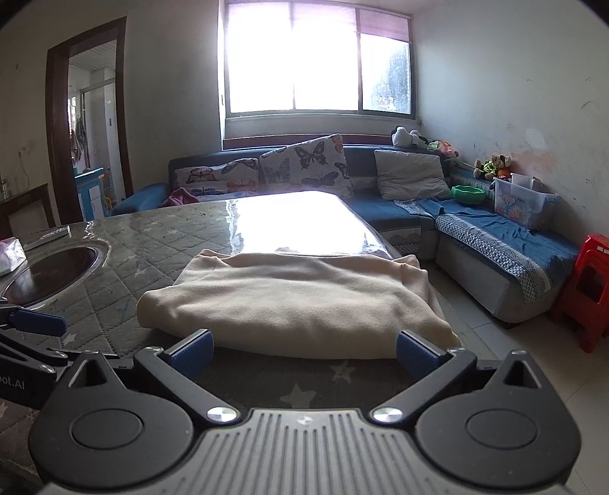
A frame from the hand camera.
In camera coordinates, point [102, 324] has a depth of 0.25m.
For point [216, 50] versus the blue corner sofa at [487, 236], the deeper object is point [216, 50].
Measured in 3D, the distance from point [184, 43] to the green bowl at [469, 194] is 2.44m.
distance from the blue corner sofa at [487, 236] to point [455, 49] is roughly 1.99m
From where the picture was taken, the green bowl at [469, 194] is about 1.73m away.
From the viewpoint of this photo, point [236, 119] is 2.47m away.
